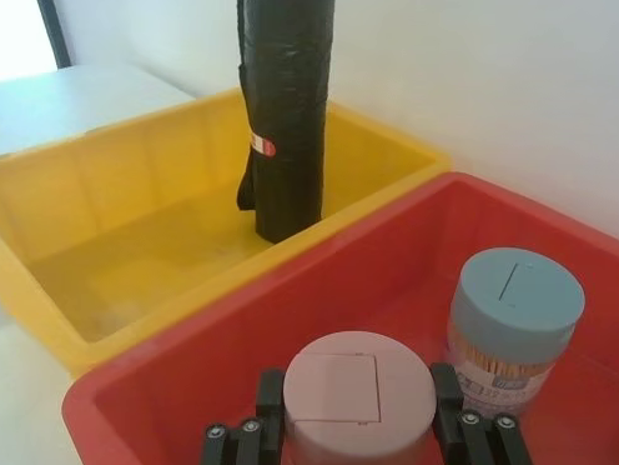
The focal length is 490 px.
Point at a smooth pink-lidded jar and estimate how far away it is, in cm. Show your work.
Position in the image: (358, 391)
Opposite edges: (286, 412), (434, 404)
Size in the image = √((434 - 286)² + (412 - 404)²) = 148 px
True size ≈ 4.7 cm
Distance = focal length × true size / size in the image = 490 × 4.7 / 148 = 15.6 cm
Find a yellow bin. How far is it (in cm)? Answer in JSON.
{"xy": [104, 233], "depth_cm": 33.8}
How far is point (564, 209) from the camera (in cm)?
30.0
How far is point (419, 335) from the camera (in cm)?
28.2
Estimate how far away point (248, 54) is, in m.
0.255
